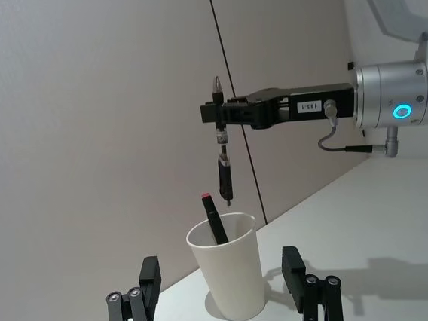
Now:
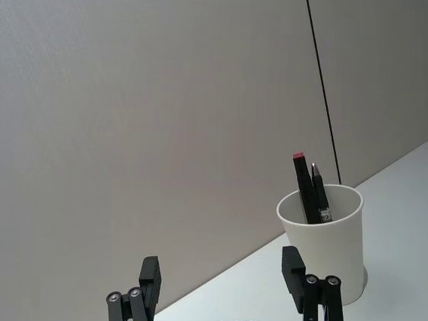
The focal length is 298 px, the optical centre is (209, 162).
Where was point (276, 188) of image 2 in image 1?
[202, 218]
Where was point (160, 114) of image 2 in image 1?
[88, 154]
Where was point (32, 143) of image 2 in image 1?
out of view
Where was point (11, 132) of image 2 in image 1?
out of view
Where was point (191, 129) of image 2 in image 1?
[118, 166]
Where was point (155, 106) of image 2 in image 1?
[83, 147]
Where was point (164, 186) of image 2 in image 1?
[92, 219]
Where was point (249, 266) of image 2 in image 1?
[176, 292]
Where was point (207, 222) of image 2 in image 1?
[135, 252]
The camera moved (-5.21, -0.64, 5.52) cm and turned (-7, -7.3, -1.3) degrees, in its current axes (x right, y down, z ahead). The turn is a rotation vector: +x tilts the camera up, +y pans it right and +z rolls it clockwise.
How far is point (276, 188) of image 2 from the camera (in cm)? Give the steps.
Same point in image 1: (202, 218)
Lens distortion: small
Corrected for the turn = (202, 218) rotated by (7, 7.3, 1.3) degrees = (239, 181)
Shift in x = 239 - 276 = -37 px
Pixels from centre = 239 - 209 = 30 px
Depth = (focal length * move right - pixels from centre * move ahead) / shift = (298 * (-5.21) - 30 * 5.52) / (-37) = (-1552.58 - 165.6) / (-37) = -1718.18 / (-37) = 46.4 cm
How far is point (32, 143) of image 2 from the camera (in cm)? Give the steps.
Same point in image 1: out of view, so can't triangulate
Estimated depth ≈ 30.1 cm
